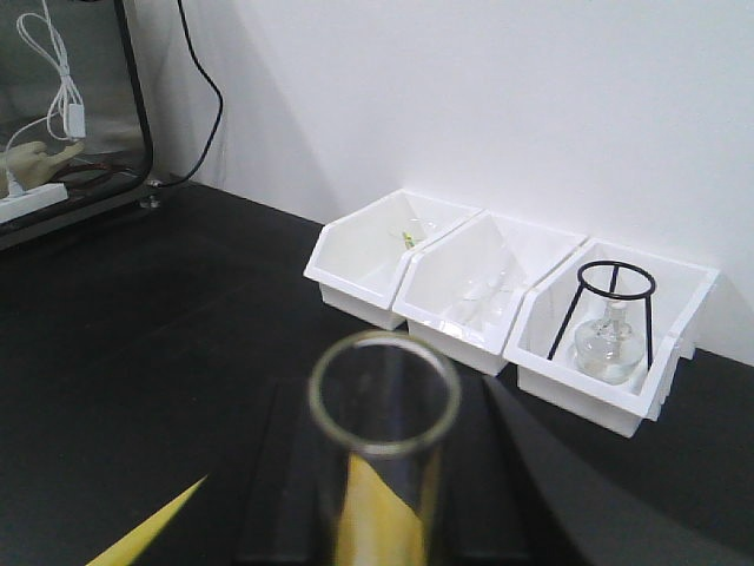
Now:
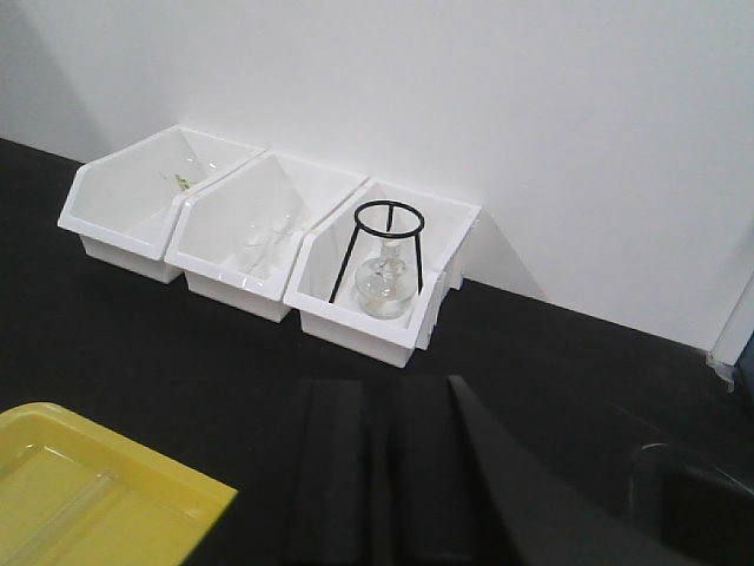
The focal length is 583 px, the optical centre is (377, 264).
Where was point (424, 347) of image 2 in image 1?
[654, 418]
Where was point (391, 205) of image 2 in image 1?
[617, 266]
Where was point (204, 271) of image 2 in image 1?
[428, 322]
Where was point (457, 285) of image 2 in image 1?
[689, 355]
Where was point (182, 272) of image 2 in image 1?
[404, 321]
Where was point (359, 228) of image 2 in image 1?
[584, 287]
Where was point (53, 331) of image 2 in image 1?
[298, 366]
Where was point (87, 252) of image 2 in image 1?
[323, 299]
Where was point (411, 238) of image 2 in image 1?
[641, 301]
